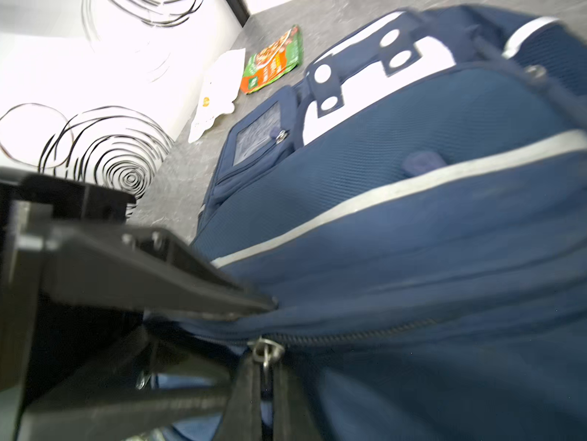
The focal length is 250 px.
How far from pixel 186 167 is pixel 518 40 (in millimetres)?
511

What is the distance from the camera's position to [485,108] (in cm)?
11.1

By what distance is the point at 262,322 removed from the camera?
0.091 meters

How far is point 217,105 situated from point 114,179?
313 mm

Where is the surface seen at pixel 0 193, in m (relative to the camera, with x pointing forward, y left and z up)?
(0.068, 0.094, 0.008)

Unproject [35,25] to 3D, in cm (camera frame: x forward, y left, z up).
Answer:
(40.3, 48.5, 34.3)

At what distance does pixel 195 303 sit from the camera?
0.083 meters

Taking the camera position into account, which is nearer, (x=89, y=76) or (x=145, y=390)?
(x=145, y=390)

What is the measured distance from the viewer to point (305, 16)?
0.523m

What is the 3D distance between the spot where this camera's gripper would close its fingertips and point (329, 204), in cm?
7.6

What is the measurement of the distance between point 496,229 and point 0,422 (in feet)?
0.531

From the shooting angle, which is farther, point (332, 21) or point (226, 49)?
point (226, 49)

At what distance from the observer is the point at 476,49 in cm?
18.0

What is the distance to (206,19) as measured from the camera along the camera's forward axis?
2.097 feet

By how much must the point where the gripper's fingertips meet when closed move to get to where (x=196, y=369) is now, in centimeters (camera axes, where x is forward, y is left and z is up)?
(1.0, 3.1, -1.1)

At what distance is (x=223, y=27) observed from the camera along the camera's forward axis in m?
0.678

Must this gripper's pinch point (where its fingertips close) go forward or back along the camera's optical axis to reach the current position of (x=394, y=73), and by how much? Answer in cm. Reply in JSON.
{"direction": "forward", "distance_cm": 10.4}

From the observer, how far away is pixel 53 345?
0.075 meters

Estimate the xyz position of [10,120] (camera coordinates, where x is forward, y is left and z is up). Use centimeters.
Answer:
(40.6, 54.1, 17.9)

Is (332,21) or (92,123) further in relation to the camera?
(92,123)

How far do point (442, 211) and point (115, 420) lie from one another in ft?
0.417

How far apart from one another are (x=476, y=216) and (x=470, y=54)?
0.142m

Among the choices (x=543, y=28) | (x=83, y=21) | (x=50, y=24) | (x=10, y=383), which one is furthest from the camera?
(x=83, y=21)

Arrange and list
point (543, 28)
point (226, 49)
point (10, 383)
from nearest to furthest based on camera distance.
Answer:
point (10, 383) < point (543, 28) < point (226, 49)

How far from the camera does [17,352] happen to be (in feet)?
0.211

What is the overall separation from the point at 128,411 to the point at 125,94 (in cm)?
67.4

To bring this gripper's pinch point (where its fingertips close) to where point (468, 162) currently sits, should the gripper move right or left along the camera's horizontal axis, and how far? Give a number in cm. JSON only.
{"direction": "right", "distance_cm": 7.5}
